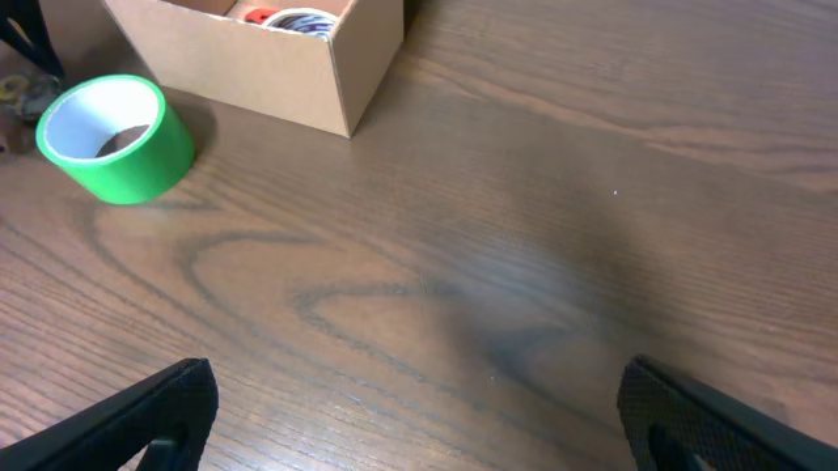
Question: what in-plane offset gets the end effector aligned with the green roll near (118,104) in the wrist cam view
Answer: left: 24.1 centimetres and up: 2.5 centimetres

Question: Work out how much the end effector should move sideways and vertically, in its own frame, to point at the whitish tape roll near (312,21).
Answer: left: 9.5 centimetres and up: 8.7 centimetres

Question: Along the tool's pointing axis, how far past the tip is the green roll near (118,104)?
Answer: 27.9 centimetres

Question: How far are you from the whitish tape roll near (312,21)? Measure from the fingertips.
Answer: 37.7 centimetres

